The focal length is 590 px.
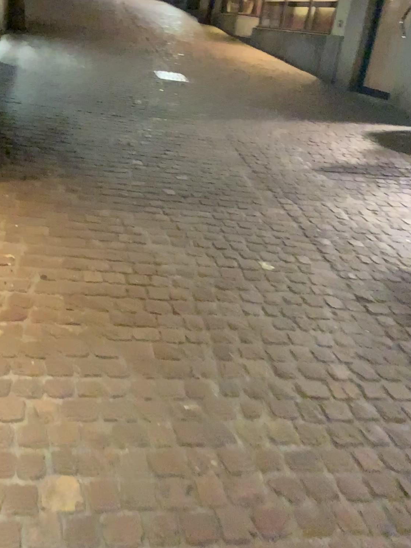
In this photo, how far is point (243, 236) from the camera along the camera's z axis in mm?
3335

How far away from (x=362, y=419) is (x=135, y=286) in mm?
1111

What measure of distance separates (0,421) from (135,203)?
200cm

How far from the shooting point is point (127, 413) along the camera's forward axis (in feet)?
6.08

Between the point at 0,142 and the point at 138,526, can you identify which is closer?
the point at 138,526

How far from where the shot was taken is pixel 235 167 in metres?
4.52

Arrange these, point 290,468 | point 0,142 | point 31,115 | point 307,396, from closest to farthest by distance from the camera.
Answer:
point 290,468 < point 307,396 < point 0,142 < point 31,115

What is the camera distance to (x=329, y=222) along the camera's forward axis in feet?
12.4

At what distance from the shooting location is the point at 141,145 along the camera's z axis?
4.60 meters

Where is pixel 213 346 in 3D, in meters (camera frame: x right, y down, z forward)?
(0.03, 0.29, 2.29)

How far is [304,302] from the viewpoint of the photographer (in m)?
2.74

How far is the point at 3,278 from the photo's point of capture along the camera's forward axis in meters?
2.45

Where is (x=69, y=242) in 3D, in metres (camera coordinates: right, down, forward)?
(-0.67, -0.16, 2.87)

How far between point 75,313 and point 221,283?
762mm

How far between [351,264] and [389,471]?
158cm

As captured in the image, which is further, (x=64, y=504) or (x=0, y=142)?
(x=0, y=142)

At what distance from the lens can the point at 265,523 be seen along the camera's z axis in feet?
5.13

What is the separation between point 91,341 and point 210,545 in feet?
3.04

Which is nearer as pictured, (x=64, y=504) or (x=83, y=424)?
(x=64, y=504)

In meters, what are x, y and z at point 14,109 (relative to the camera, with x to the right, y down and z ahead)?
(-1.62, -1.39, 4.93)

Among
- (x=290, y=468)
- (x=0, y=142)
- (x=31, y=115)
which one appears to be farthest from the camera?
(x=31, y=115)

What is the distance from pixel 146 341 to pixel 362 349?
91 cm

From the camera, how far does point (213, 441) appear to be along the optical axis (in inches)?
71.5
